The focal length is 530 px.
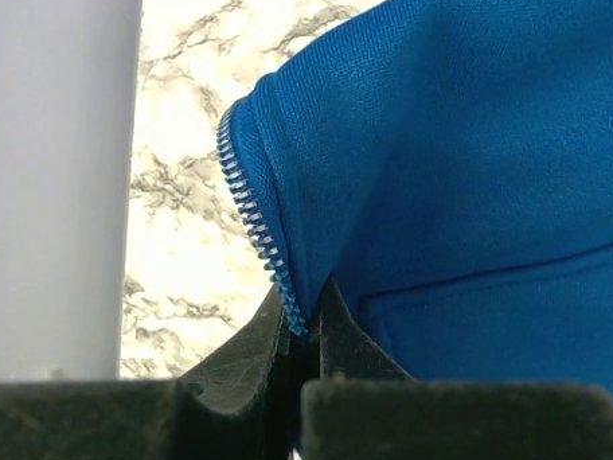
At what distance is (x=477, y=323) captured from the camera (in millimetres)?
168

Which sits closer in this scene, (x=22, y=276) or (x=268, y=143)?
(x=268, y=143)

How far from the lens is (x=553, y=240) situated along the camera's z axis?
0.163 meters

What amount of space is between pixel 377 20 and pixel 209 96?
44.9cm

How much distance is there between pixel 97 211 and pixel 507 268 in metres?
0.582

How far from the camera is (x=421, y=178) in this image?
14.7 centimetres

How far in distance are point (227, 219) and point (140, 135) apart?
17.5 centimetres

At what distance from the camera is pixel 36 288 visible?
1.995 feet

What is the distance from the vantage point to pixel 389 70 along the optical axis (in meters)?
0.117

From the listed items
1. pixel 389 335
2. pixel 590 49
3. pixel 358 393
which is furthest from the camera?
pixel 389 335

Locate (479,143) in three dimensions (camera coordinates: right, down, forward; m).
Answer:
(0.049, -0.024, 0.145)

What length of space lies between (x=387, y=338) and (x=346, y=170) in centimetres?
6.7

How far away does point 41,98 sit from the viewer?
23.14 inches

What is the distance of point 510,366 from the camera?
173mm

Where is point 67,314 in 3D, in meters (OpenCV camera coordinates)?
(-0.283, 0.100, 0.639)

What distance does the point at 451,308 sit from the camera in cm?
16.6

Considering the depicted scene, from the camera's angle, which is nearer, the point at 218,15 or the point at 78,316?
the point at 218,15

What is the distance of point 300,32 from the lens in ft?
1.538

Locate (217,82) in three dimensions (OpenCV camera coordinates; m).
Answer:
(-0.090, -0.149, 0.536)

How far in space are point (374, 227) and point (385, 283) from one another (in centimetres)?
2.1

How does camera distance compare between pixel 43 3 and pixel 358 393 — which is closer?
pixel 358 393

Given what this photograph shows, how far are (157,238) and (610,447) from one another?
1.957 ft

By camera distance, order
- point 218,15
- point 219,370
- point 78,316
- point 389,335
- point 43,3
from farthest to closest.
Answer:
1. point 78,316
2. point 43,3
3. point 218,15
4. point 389,335
5. point 219,370
